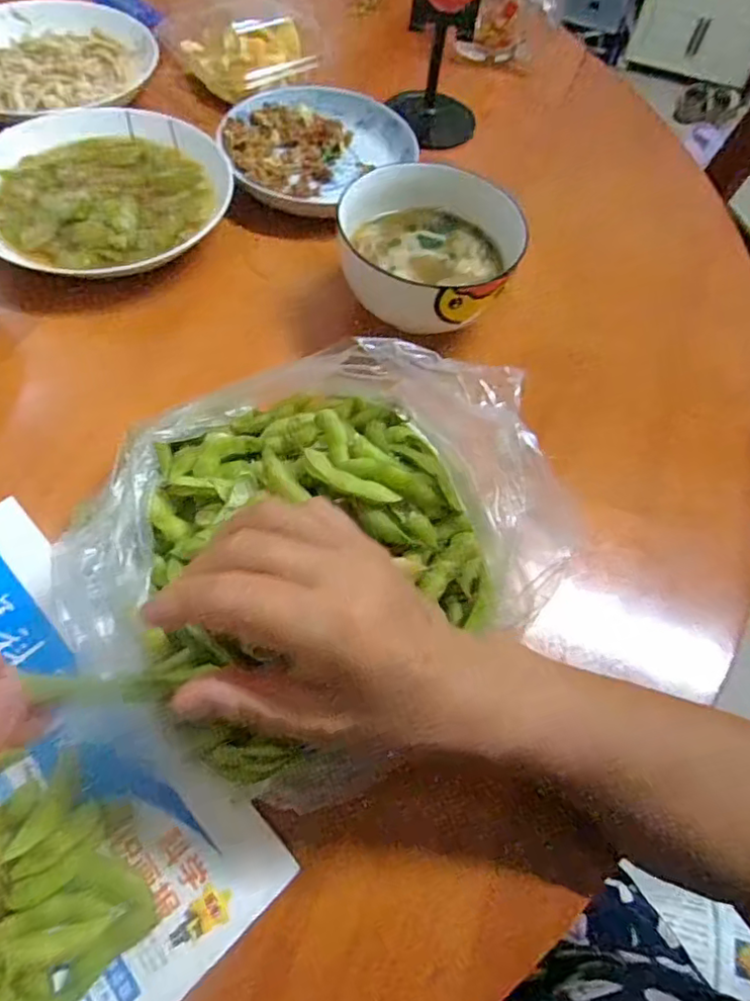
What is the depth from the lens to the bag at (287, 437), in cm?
32.4
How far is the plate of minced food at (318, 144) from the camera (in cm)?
57.2
